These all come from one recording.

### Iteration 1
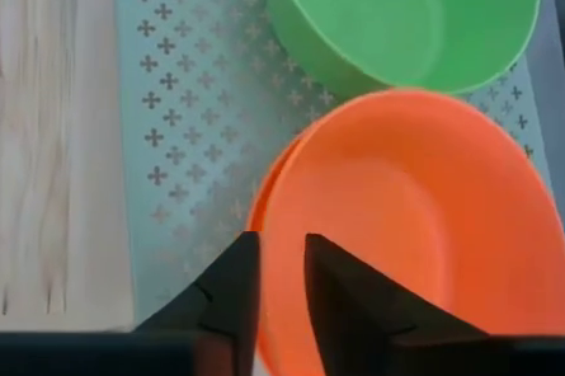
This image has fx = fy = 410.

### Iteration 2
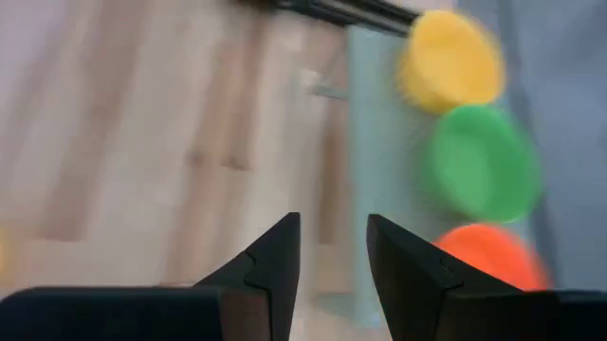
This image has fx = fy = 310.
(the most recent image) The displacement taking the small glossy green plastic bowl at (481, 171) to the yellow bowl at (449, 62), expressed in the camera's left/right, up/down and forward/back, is 3.7 centimetres to the left, 11.4 centimetres up and 0.7 centimetres back.
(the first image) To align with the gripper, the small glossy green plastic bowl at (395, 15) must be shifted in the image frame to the left.
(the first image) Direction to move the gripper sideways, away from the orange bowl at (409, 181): left.
